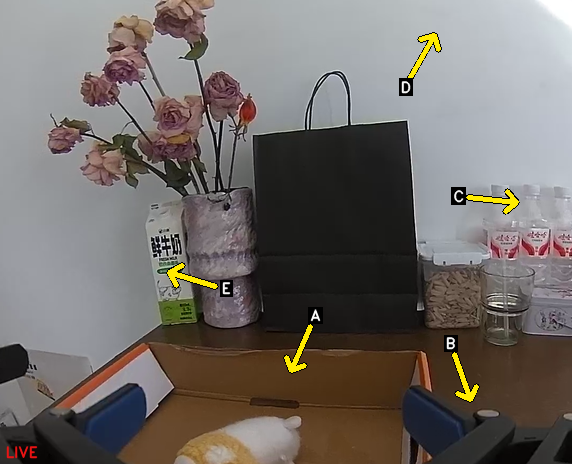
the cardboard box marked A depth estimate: 16 in
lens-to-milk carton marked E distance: 28 in
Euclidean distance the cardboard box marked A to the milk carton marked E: 15 in
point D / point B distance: 24 in
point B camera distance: 15 in
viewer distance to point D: 24 in
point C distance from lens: 24 in
